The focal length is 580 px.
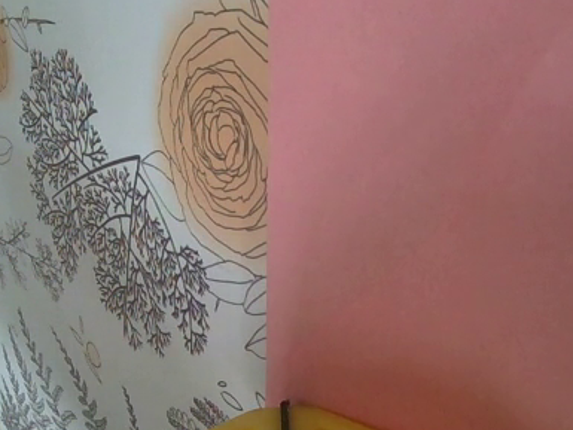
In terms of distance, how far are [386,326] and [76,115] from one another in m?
0.088

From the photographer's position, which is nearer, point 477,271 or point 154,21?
point 477,271

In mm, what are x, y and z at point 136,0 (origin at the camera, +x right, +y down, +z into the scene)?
(-26, -38, 102)

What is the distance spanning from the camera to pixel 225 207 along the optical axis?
9.6 cm

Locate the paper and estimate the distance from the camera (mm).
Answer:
(497,186), 60 mm

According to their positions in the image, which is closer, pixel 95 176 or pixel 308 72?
pixel 308 72

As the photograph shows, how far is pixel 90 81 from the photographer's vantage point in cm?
12.1

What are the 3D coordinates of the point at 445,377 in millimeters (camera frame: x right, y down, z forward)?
(19, 20, 71)

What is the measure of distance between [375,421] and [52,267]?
0.113m

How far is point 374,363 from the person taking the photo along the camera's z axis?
7.9 centimetres

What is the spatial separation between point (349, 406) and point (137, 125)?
6.4 centimetres

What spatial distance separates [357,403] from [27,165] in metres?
0.118

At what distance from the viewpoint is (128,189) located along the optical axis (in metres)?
0.119

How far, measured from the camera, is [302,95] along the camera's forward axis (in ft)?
0.250

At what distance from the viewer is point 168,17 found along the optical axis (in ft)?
0.314

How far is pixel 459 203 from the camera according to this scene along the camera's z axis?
6.4 centimetres

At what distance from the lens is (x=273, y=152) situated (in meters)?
0.083

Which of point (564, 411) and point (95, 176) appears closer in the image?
point (564, 411)
